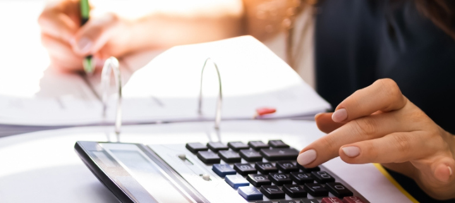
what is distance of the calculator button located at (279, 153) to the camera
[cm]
About 50.1 cm

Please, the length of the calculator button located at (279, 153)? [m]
About 0.025 m

